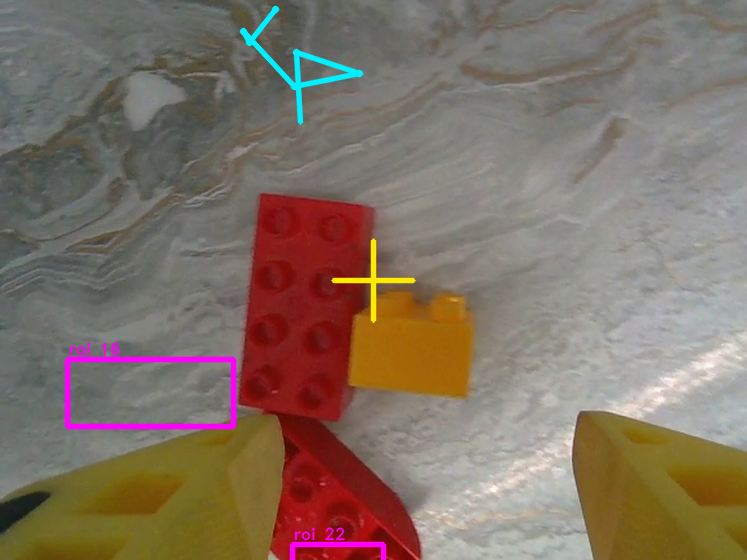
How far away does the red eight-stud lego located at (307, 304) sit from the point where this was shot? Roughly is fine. Roughly 146mm
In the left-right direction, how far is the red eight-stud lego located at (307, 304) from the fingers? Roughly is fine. 34mm to the left
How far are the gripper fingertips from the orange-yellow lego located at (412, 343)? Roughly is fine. Roughly 41mm
